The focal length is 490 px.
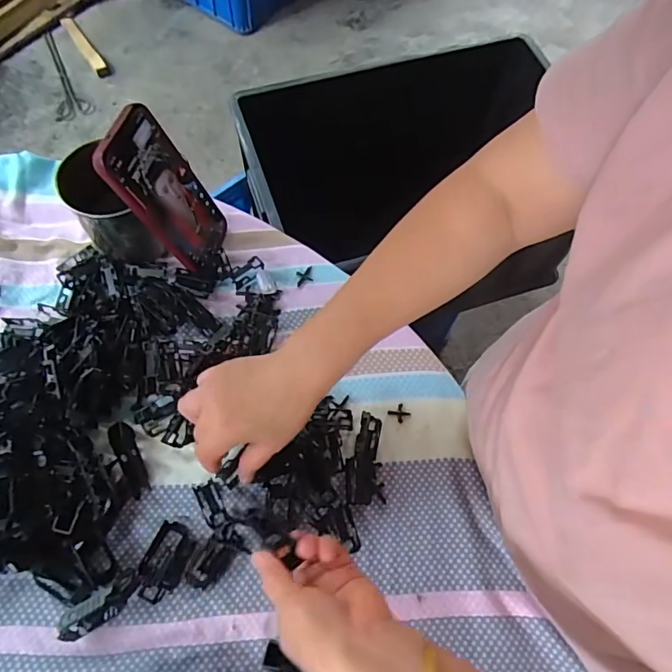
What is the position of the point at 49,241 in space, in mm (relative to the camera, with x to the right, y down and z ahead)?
(-304, -100, 520)

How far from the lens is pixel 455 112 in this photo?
1119mm

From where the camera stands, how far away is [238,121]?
84.0 centimetres

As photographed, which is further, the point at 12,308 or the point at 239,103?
the point at 239,103

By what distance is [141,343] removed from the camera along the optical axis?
0.474 metres

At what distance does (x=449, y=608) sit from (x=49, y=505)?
1.105ft

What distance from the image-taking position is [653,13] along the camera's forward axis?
216 mm

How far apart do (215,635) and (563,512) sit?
28.5 cm

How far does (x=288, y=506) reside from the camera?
421 millimetres

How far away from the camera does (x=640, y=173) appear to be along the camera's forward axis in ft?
0.728

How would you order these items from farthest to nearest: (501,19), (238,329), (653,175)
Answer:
(501,19), (238,329), (653,175)

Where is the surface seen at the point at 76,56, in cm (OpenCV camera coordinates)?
(-102.6, -110.2, 192.9)

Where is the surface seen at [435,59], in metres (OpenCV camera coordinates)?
(0.193, -0.537, 0.950)

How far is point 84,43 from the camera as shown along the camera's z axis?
1.964 meters

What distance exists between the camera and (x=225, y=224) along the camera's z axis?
53.9 cm

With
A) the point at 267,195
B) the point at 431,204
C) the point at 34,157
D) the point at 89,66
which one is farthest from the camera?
the point at 89,66

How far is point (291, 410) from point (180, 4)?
2345 mm

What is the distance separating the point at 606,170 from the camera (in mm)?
236

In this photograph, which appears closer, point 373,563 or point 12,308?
point 373,563

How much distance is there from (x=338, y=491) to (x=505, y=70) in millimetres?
968

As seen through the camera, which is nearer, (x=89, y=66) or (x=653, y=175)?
(x=653, y=175)

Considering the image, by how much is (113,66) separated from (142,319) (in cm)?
188.4

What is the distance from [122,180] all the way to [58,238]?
0.166 m
